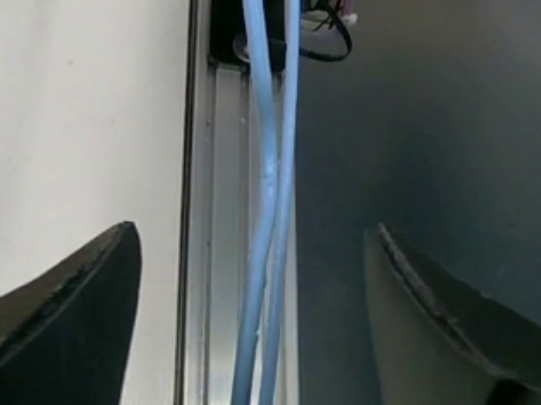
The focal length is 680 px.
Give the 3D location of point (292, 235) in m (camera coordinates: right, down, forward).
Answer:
(0.018, 0.027, 0.555)

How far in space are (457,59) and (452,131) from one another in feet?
0.275

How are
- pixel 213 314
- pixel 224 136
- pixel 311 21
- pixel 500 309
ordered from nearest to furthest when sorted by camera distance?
1. pixel 500 309
2. pixel 213 314
3. pixel 224 136
4. pixel 311 21

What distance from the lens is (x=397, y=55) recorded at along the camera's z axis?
0.650m

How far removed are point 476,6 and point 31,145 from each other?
481 mm

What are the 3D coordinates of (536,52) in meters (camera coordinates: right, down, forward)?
(0.290, -0.164, 0.721)

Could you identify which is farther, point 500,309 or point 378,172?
point 378,172

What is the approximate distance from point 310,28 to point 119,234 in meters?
0.511

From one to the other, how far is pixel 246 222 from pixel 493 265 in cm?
23.8

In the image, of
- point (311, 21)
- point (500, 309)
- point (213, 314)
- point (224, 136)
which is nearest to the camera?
point (500, 309)

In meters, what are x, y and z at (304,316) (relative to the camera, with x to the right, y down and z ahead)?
(0.027, 0.089, 0.537)

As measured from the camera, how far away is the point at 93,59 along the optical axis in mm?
536

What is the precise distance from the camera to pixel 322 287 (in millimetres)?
549

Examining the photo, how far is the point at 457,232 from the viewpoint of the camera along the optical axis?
2.009 feet

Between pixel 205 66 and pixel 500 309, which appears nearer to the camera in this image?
pixel 500 309

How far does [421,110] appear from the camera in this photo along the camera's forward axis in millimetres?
640

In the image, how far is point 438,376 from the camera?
0.282ft

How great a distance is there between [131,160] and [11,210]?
0.095 metres

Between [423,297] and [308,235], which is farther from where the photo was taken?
[308,235]

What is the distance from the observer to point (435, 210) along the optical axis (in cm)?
61.1

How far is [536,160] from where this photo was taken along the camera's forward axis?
2.208ft

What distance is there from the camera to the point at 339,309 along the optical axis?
54.9 centimetres

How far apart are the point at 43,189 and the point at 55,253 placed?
0.048 m
